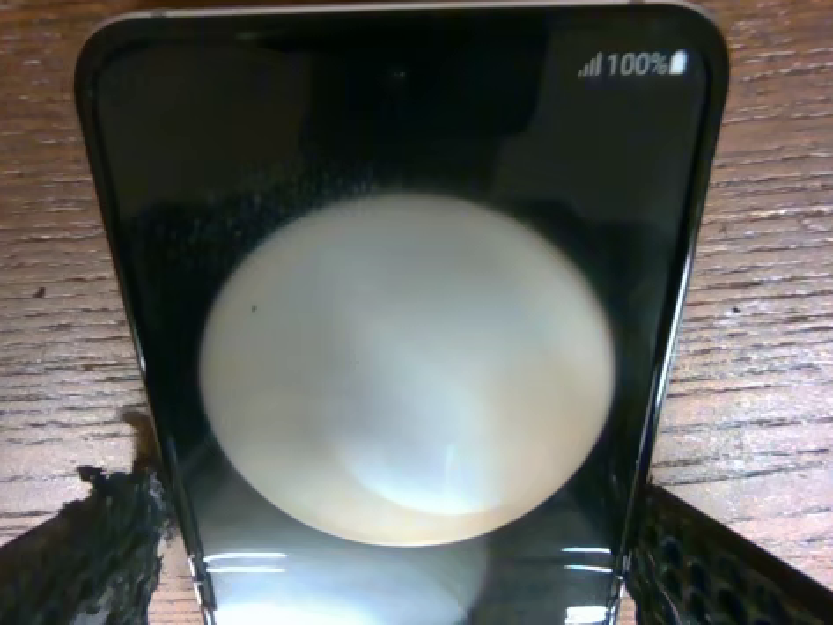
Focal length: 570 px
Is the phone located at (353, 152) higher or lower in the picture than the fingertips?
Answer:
higher
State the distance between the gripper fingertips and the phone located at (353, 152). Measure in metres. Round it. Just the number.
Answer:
0.06
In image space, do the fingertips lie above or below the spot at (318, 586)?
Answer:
above
